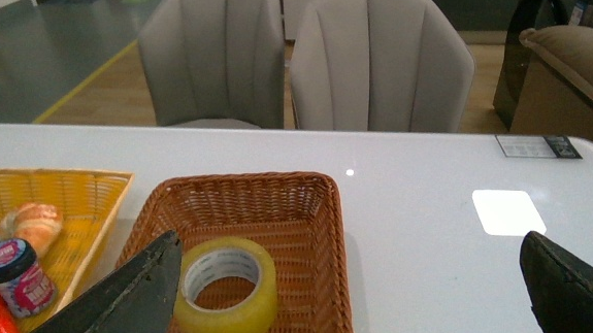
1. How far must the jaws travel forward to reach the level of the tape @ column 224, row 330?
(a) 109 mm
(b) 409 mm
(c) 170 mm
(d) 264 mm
c
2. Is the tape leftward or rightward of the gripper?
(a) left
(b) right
a
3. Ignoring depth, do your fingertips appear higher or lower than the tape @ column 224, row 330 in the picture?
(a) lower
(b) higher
b
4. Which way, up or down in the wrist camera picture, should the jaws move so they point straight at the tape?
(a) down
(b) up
a
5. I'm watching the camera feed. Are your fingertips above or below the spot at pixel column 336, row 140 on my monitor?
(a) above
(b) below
b
